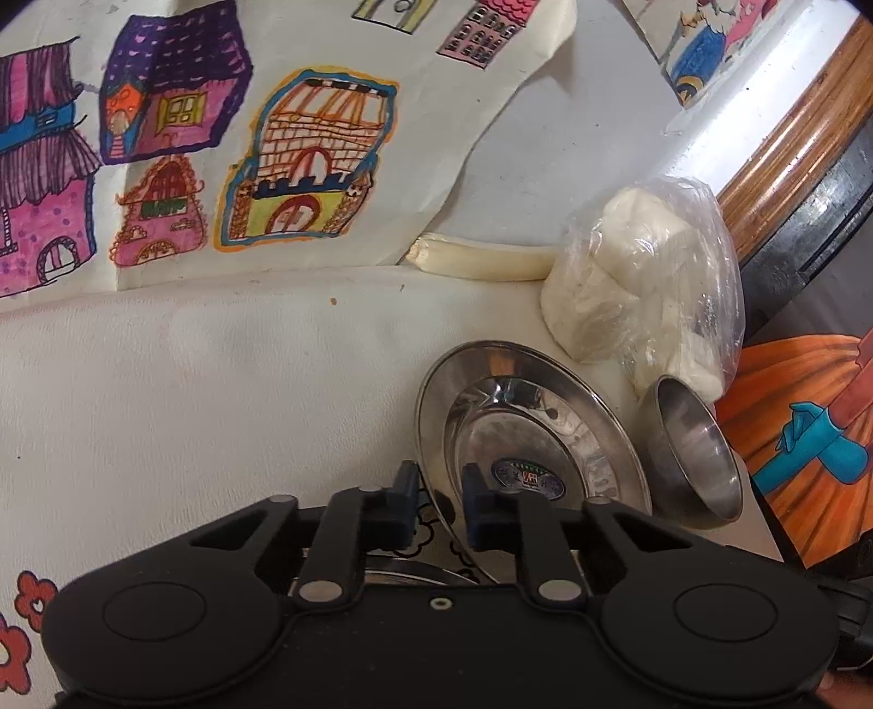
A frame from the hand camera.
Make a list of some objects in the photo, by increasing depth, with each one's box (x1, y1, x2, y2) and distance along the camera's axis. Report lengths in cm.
clear plastic bag: [541, 177, 745, 402], 26.5 cm
small metal bowl: [633, 376, 743, 530], 27.3 cm

